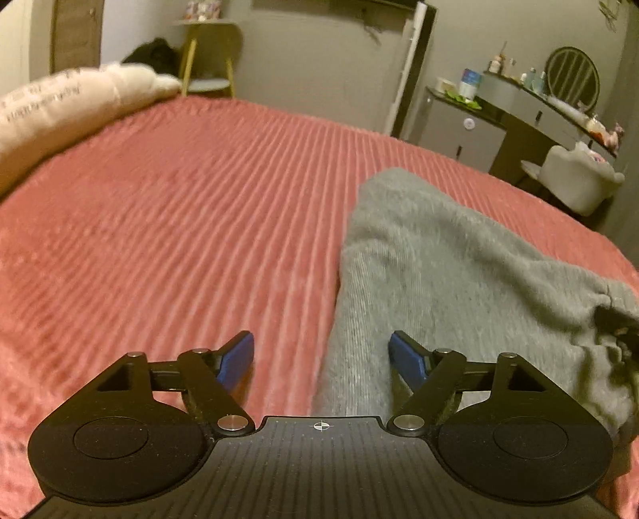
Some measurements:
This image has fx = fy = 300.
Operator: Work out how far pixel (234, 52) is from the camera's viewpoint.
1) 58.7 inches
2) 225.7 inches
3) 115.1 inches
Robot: 1
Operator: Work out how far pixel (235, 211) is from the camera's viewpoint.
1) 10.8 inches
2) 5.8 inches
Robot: 1
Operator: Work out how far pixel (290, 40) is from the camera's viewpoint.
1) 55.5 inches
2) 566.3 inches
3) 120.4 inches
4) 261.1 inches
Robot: 1
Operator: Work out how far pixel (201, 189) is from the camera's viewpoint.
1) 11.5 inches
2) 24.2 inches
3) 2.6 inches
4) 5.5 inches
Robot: 1
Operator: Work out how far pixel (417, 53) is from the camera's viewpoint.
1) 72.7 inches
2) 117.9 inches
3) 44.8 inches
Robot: 3
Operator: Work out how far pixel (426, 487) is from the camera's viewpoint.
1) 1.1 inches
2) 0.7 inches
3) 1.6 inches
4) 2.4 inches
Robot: 3
